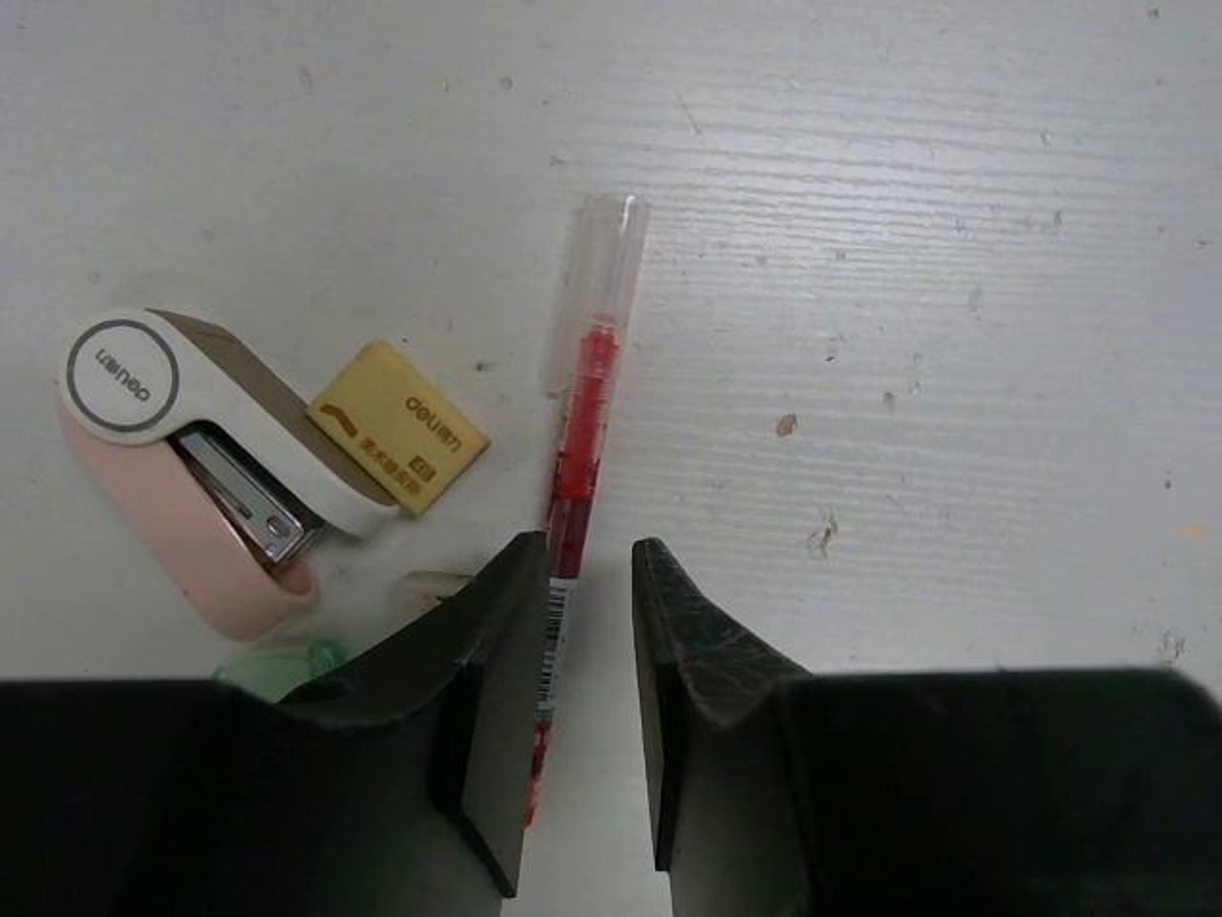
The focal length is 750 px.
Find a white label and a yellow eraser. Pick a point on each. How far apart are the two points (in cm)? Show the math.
White label: at (121, 363), depth ≈ 13.8 cm
Yellow eraser: at (388, 419), depth ≈ 15.4 cm
Difference in the image plane ≈ 4.6 cm
Depth difference = 15.4 − 13.8 = 1.6 cm
Total distance = √(difference in the image plane² + depth difference²) = √(4.6² + 1.6²) = 4.9 cm
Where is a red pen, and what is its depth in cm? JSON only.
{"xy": [600, 287], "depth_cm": 16.7}
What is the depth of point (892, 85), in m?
0.167
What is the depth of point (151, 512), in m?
0.143
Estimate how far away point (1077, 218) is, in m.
0.171
